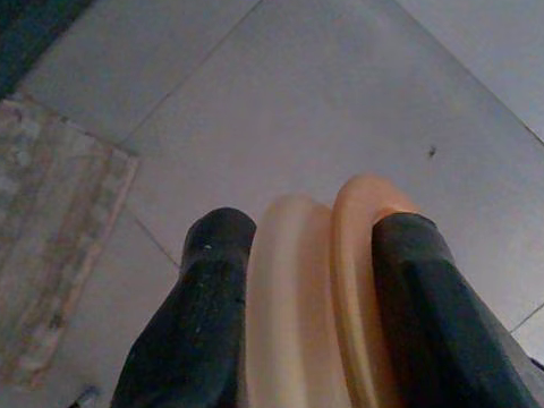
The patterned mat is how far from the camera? The depth is 72.7 centimetres.
